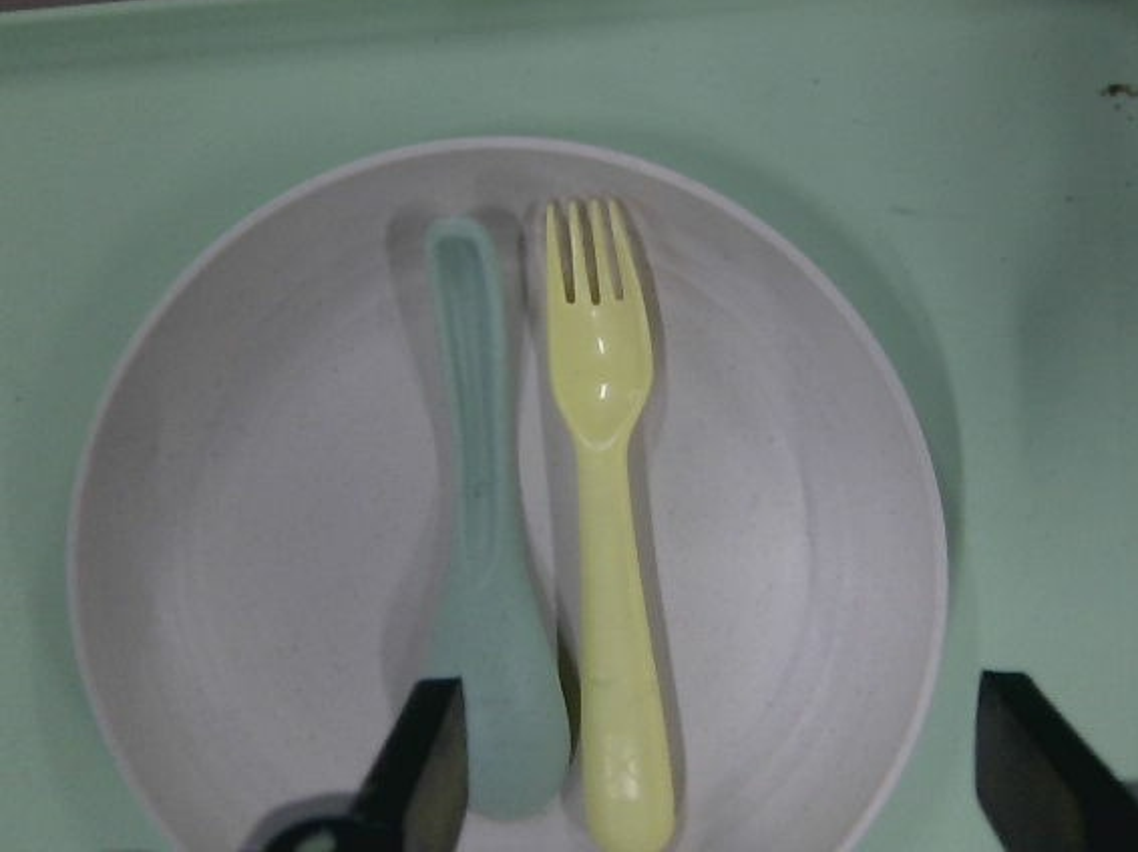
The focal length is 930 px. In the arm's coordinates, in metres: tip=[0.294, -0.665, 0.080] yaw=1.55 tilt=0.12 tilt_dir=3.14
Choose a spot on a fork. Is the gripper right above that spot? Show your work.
Fork: pixel (610, 551)
Going straight down, the gripper lands at: (699, 608)
Offset right in the image ≈ -0.022 m
Offset up in the image ≈ 0.017 m
Image right, in the arm's axes = (cos(yaw), sin(yaw)) = (cos(1.55), sin(1.55)) = (0.021, 1.000)
Image up, in the arm's axes = (-sin(yaw), cos(yaw)) = (-1.000, 0.021)
Move = offset right × image right + offset up × image up = -0.022 × (0.021, 1.000) + 0.017 × (-1.000, 0.021) = (-0.017, -0.022) m
Goal = tip + move = (0.294, -0.665) + (-0.017, -0.022) = (0.277, -0.687) m
Length of the move = √((-0.017)² + (-0.022)²) = 0.028 m
Lined up (within 0.02 m)? 0.028 ≥ 0.02, so no
